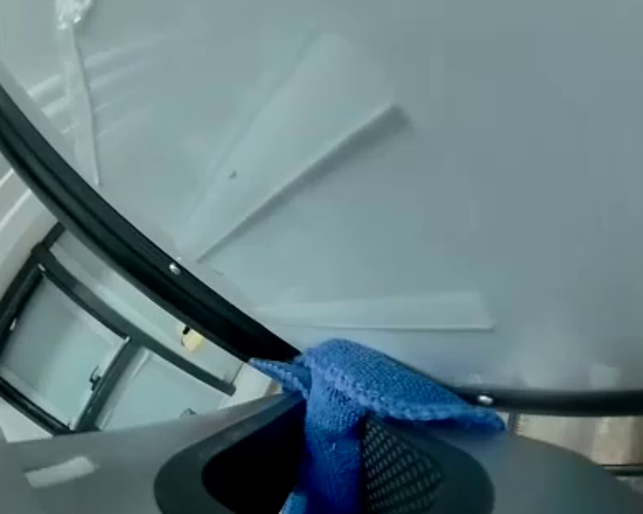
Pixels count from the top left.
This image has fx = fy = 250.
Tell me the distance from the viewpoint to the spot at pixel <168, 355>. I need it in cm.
That's 145.4 centimetres.

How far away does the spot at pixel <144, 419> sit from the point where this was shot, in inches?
That's 49.0 inches.

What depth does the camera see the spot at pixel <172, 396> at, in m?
Estimated at 1.392 metres.

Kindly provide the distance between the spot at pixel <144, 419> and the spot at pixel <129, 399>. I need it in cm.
Estimated: 16.2 centimetres.

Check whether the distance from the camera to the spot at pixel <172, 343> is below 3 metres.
yes

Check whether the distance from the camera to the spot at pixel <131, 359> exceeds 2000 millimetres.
no

